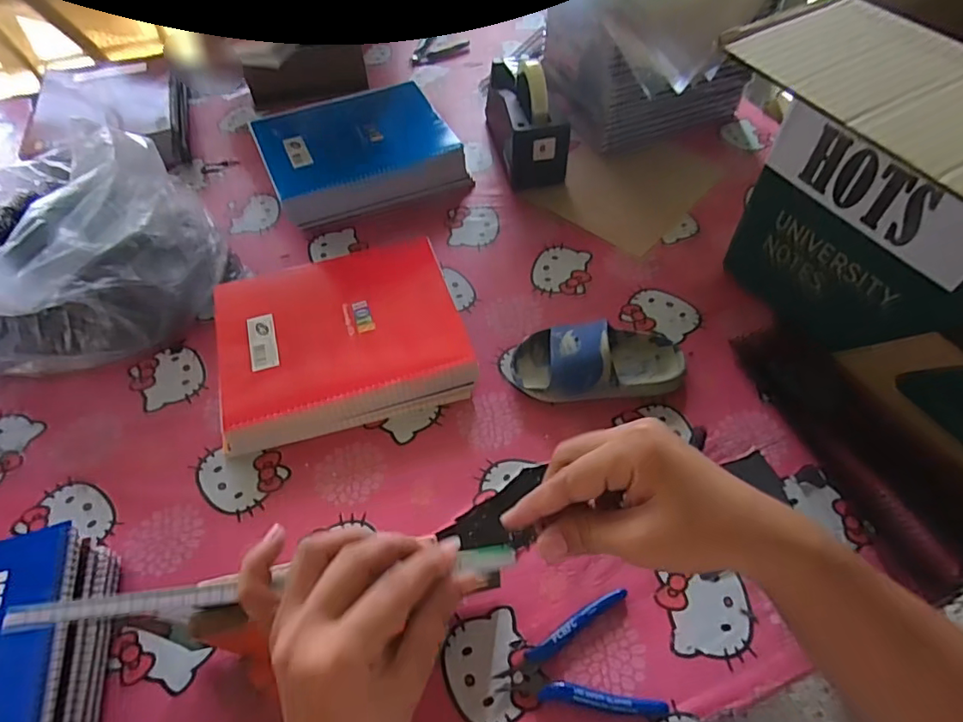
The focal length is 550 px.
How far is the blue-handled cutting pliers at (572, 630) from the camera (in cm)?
42.0
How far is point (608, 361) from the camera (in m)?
0.54
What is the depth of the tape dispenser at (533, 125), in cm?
78.9
